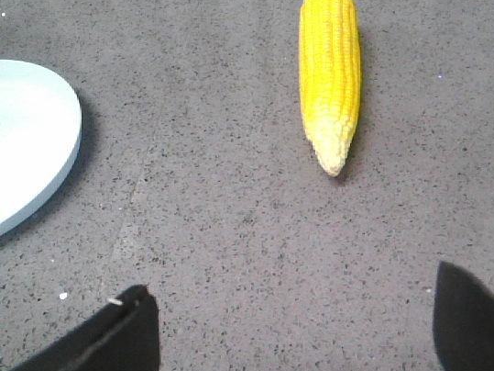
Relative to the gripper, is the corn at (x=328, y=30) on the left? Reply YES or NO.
NO.
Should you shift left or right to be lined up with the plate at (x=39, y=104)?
Left.
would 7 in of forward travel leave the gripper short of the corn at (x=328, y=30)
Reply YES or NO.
YES.
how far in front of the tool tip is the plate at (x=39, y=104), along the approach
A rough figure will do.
0.27 m.
